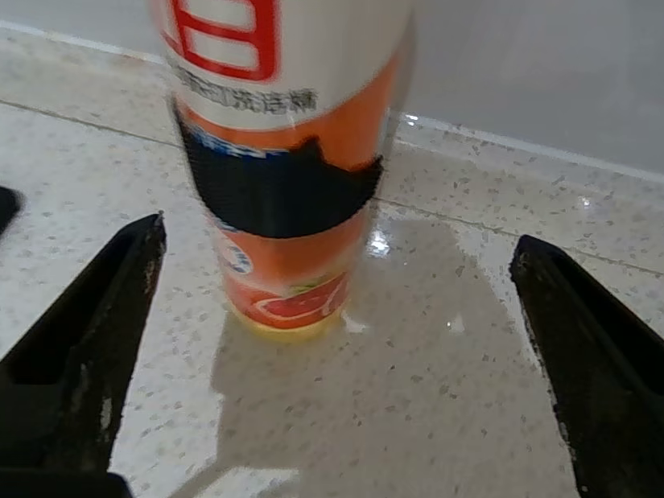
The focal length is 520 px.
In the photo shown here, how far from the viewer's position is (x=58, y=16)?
0.239 m

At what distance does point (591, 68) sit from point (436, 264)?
9.3 cm

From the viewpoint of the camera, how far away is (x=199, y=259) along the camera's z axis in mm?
207

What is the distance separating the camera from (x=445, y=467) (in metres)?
0.177

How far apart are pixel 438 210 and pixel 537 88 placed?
0.204 ft

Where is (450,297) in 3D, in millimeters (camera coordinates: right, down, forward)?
(46, 19, 210)

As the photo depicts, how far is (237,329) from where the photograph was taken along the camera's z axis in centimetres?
19.2

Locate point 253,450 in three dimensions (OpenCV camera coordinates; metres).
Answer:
(-0.026, 0.067, 0.171)

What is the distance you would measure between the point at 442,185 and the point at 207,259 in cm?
10.9

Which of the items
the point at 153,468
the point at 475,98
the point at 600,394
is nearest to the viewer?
the point at 600,394

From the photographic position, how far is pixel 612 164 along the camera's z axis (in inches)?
9.07

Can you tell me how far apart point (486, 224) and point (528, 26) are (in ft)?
0.267

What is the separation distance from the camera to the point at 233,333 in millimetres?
191

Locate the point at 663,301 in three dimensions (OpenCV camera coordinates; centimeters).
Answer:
(13.5, 2.1, 22.2)

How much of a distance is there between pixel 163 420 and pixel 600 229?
0.651ft

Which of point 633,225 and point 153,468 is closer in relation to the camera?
point 153,468

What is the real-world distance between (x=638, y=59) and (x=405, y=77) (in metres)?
0.084

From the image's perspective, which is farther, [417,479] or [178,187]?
[178,187]

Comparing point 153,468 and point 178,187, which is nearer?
point 153,468

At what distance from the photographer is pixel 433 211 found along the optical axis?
9.28 inches

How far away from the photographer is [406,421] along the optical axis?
183 mm

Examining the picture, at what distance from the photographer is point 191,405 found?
175 millimetres

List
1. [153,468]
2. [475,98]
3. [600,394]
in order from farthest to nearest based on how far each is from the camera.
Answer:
1. [475,98]
2. [153,468]
3. [600,394]
